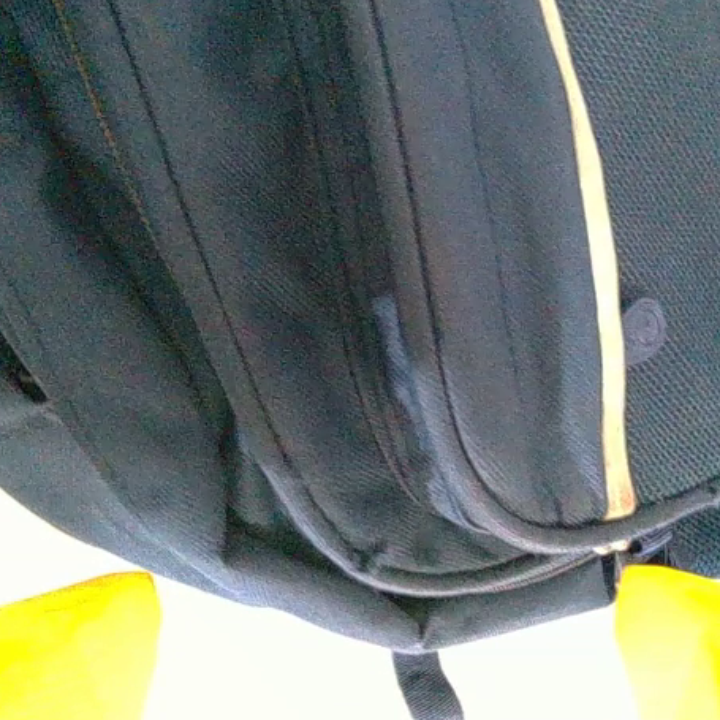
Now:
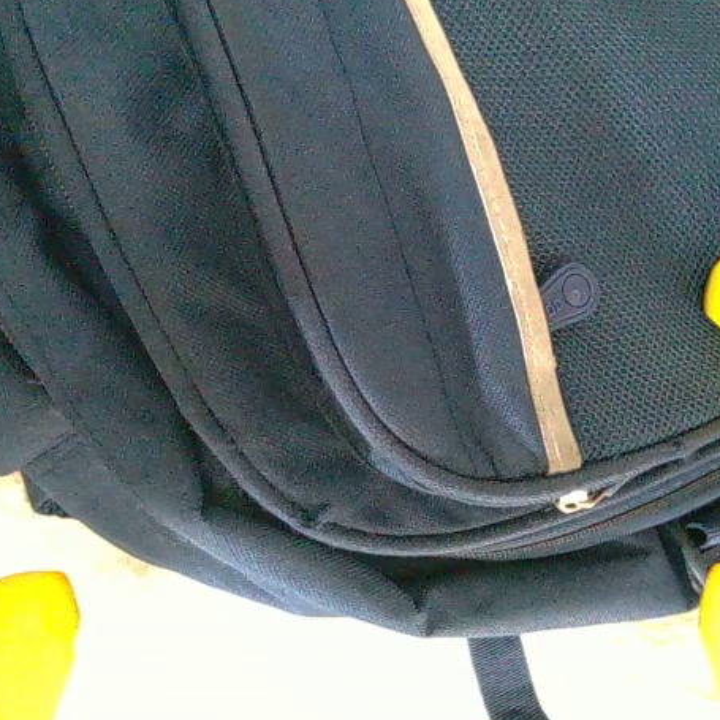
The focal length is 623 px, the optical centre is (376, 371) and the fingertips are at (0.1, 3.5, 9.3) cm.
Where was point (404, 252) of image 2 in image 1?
[503, 270]
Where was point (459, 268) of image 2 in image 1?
[558, 299]
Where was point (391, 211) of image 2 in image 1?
[495, 220]
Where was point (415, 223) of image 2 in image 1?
[517, 239]
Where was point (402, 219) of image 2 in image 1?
[505, 231]
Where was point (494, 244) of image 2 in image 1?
[592, 277]
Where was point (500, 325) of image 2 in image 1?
[588, 364]
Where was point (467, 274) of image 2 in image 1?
[565, 308]
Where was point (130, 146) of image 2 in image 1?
[200, 83]
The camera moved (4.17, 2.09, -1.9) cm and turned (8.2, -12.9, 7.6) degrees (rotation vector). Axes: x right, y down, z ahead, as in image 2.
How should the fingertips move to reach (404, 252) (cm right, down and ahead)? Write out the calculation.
Same point in image 1: (503, 270)
Lens distortion: small
With the camera's turn undone = (503, 270) rotated by (-8.2, 12.9, -7.6) degrees = (646, 330)
Disparity in x = 646 - 404 = 242 px
Pixels from centre = 646 - 376 = 270 px
Depth = (focal length * move right - pixels from centre * move ahead) / disparity = (623 * 4.17 - 270 * (-1.9)) / 242 = (2597.91 - (-513)) / 242 = 3110.91 / 242 = 12.9 cm
Right of the camera = (x - centre x) * depth / focal length = (404 - 376) * 12.9 / 623 = 0.6 cm
Down from the camera = (y - centre y) * depth / focal length = (252 - 371) * 12.9 / 623 = -2.5 cm
From the fingertips = (right, down, depth) - fingertips = (0.6, -2.5, 12.9) - (0.1, 3.5, 9.3) = (0.5, -6.0, 3.6) cm
Is that point where the fingertips would close? no
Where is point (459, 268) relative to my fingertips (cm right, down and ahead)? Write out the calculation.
Same point in image 1: (558, 299)
Lens distortion: small
With the camera's turn undone = (558, 299) rotated by (-8.2, 12.9, -7.6) degrees = (715, 351)
Disparity in x = 715 - 459 = 256 px
Pixels from centre = 715 - 376 = 339 px
Depth = (focal length * move right - pixels from centre * move ahead) / disparity = (623 * 4.17 - 339 * (-1.9)) / 256 = (2597.91 - (-644.1)) / 256 = 3242.01 / 256 = 12.7 cm
Right of the camera = (x - centre x) * depth / focal length = (459 - 376) * 12.7 / 623 = 1.7 cm
Down from the camera = (y - centre y) * depth / focal length = (268 - 371) * 12.7 / 623 = -2.1 cm
From the fingertips = (right, down, depth) - fingertips = (1.7, -2.1, 12.7) - (0.1, 3.5, 9.3) = (1.6, -5.6, 3.4) cm
Is that point where the fingertips would close? no
